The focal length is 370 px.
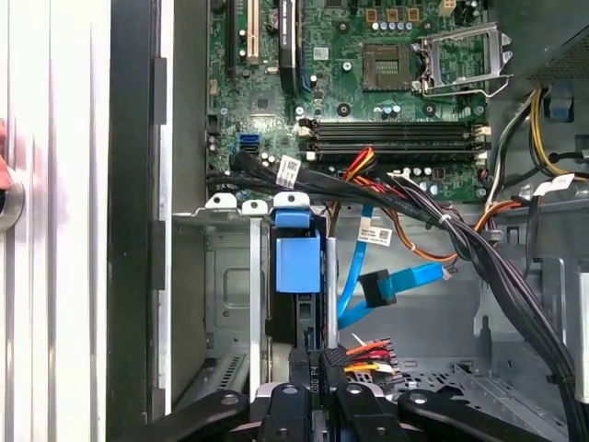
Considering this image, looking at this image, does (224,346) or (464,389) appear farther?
(224,346)

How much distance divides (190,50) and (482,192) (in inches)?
10.36

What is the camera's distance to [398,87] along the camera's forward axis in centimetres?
31.6

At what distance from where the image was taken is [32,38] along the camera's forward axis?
343 millimetres

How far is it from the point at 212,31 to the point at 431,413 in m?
0.34

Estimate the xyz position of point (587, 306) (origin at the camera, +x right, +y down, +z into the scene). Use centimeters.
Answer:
(13.8, 3.8, 16.8)

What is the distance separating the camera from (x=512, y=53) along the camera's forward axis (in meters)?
0.29

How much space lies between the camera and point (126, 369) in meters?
0.16

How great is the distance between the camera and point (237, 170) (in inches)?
11.42

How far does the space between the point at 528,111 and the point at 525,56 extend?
0.164 ft

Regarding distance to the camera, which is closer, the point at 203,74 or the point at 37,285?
the point at 203,74

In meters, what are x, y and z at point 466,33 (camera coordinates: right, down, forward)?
(0.146, -0.161, 0.303)

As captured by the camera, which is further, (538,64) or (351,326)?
(351,326)

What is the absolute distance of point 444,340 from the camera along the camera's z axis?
1.068ft

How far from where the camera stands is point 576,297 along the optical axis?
0.17 m

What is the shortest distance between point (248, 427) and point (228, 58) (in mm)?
295

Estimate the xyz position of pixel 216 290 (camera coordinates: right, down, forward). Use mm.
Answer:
(-68, 59, 328)

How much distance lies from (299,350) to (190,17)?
24.6 centimetres

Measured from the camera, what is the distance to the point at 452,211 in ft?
1.05

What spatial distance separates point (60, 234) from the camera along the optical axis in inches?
13.36

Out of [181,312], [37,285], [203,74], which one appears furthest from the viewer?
[37,285]

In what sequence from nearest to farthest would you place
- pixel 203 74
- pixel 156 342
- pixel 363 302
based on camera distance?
pixel 156 342
pixel 363 302
pixel 203 74

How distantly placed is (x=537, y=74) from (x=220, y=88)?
0.26 m
